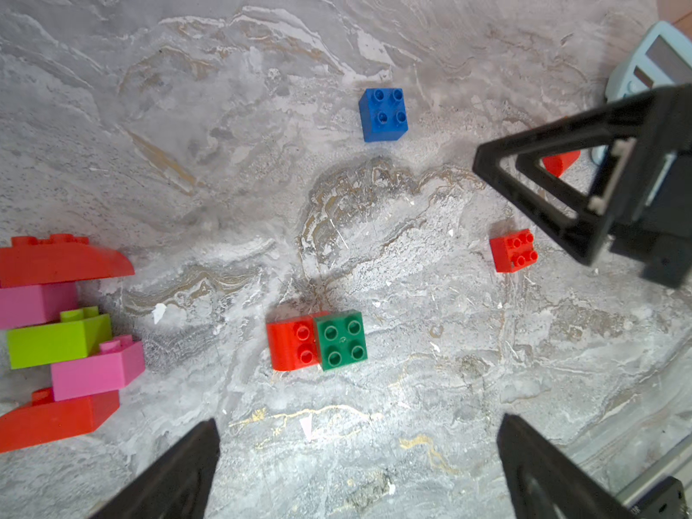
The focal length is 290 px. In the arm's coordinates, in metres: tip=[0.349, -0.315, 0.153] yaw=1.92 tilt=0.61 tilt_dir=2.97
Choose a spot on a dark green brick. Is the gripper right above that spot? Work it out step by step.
Dark green brick: pixel (341, 339)
Where the gripper would land: (305, 351)
Offset right in the picture ≈ 0.022 m
Offset up in the picture ≈ 0.009 m
Picture right, in the arm's axes = (cos(yaw), sin(yaw)) = (cos(1.92), sin(1.92)) = (-0.342, 0.940)
Picture up, in the arm's axes = (-sin(yaw), cos(yaw)) = (-0.940, -0.342)
Move = offset right × picture right + offset up × picture up = 0.022 × (-0.342, 0.940) + 0.009 × (-0.940, -0.342) = (-0.016, 0.018) m
Goal = tip + move = (0.349, -0.315) + (-0.016, 0.018) = (0.333, -0.297) m
Length of the move = √((-0.016)² + 0.018²) = 0.024 m
Lined up (within 0.02 m)? 0.024 ≥ 0.02, so no
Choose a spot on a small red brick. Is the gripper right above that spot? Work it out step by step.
Small red brick: pixel (514, 249)
Where the gripper would land: (305, 351)
Offset right in the picture ≈ 0.190 m
Offset up in the picture ≈ 0.072 m
Picture right, in the arm's axes = (cos(yaw), sin(yaw)) = (cos(1.92), sin(1.92)) = (-0.342, 0.940)
Picture up, in the arm's axes = (-sin(yaw), cos(yaw)) = (-0.940, -0.342)
Move = offset right × picture right + offset up × picture up = 0.190 × (-0.342, 0.940) + 0.072 × (-0.940, -0.342) = (-0.133, 0.154) m
Goal = tip + move = (0.349, -0.315) + (-0.133, 0.154) = (0.216, -0.161) m
Length of the move = √((-0.133)² + 0.154²) = 0.203 m
Lined up (within 0.02 m)? 0.203 ≥ 0.02, so no
